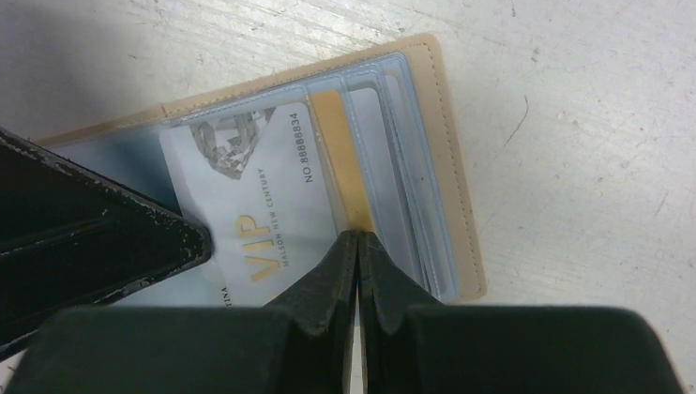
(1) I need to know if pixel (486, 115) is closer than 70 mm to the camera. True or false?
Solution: False
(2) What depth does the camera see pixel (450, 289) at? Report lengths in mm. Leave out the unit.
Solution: 166
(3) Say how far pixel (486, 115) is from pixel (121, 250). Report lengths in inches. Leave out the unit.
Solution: 5.2
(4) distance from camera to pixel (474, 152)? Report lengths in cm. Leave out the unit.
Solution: 15.3
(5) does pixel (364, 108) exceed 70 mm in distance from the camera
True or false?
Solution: True
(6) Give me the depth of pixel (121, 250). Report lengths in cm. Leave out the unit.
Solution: 13.0
